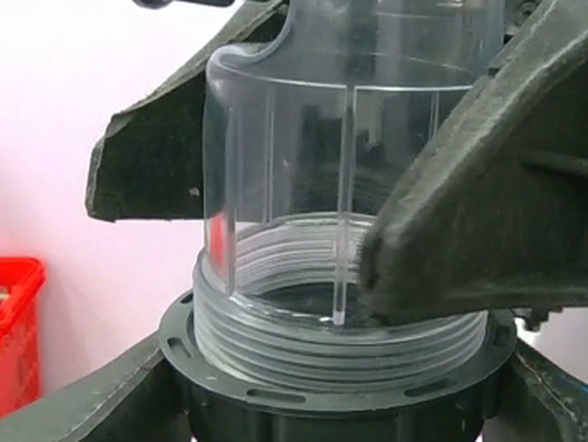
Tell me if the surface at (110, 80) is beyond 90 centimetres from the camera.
no

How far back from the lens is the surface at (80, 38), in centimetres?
70.8 centimetres

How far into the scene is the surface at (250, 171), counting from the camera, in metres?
0.099 metres

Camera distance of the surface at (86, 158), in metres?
0.759 metres

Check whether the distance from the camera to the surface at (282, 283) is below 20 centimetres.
yes

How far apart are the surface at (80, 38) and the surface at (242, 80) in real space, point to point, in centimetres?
67.0 centimetres

